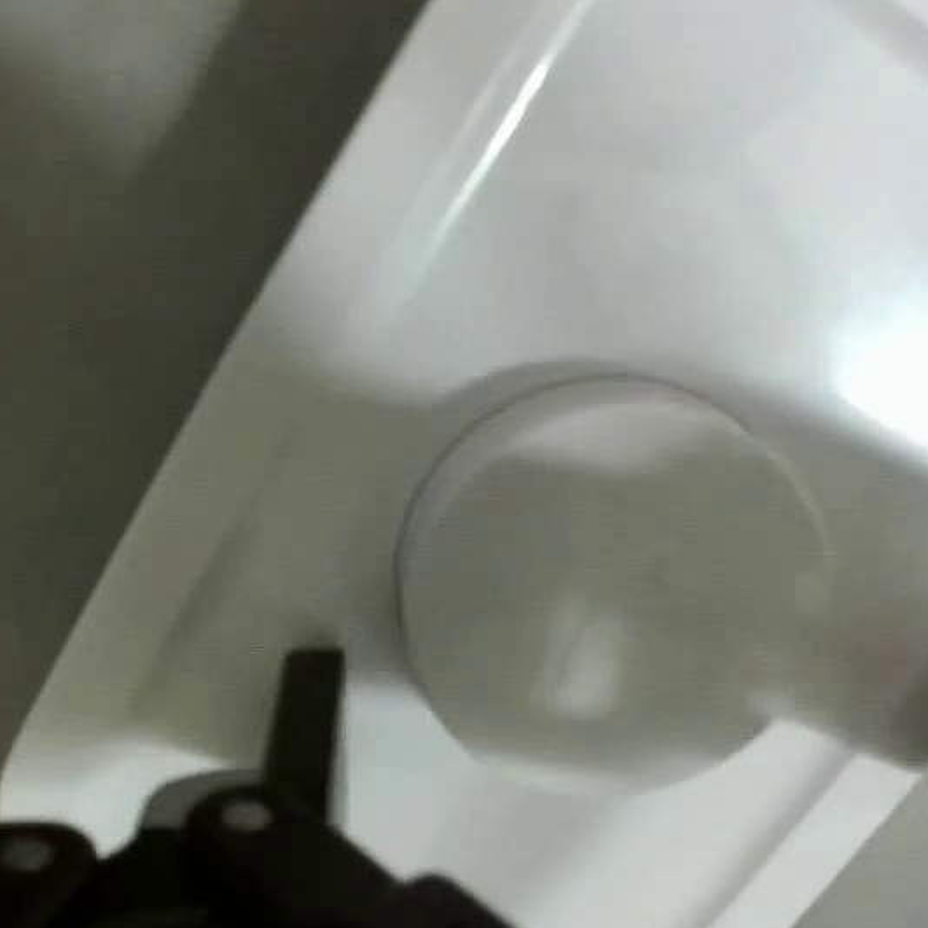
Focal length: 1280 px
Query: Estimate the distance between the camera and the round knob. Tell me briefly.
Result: The round knob sits 15.1 cm from the camera.
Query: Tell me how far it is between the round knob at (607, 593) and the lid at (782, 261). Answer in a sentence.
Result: The distance of the round knob from the lid is about 4.4 cm.
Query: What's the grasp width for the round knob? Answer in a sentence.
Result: The real-world width of the round knob is close to 5.3 cm.
